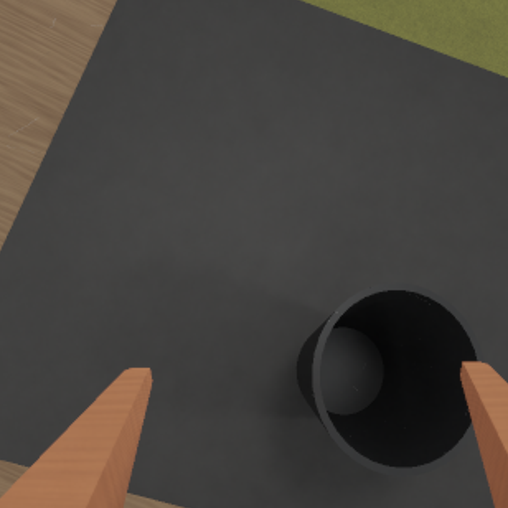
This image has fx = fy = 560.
* **approach-axis distance from fingertips to pixel (216, 119):** 229 millimeters
* **fingers to pixel (477, 142) forward along the gripper's axis:** 251 millimeters
* **pixel (477, 142) side-to-side offset from the gripper axis:** right 115 millimeters
* **pixel (216, 119) lateral displacement from the gripper axis:** left 51 millimeters
